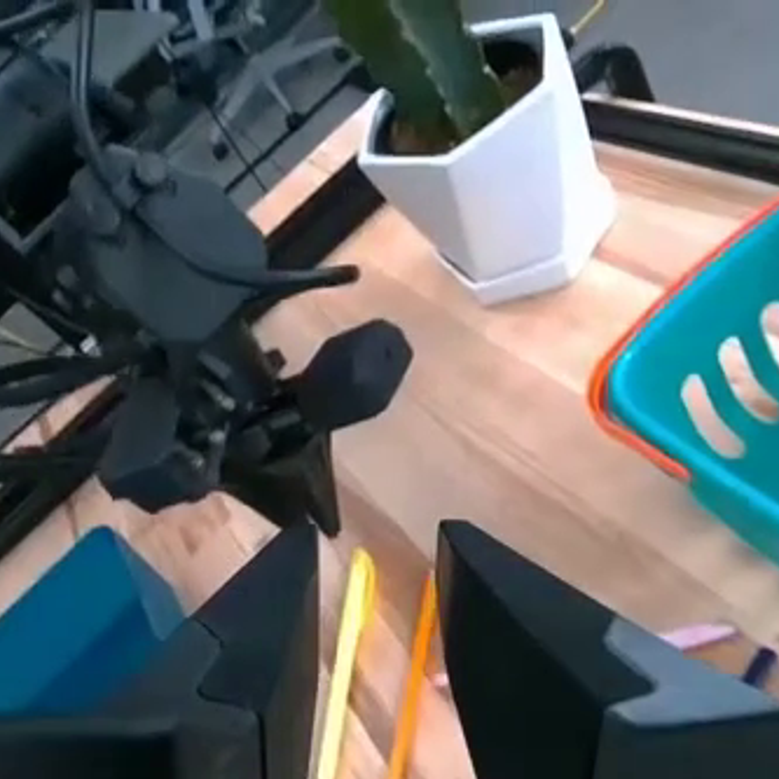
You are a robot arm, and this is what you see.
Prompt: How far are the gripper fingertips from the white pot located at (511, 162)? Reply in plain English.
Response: 39.9 cm, roughly.

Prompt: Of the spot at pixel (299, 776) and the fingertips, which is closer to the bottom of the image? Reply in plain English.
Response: The spot at pixel (299, 776) is closer to the bottom edge than the fingertips.

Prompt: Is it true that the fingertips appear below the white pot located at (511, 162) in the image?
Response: Yes.

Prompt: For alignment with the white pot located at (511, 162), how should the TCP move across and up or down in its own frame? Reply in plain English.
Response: It's 10.7 cm right and 4.2 cm up in the gripper's frame.

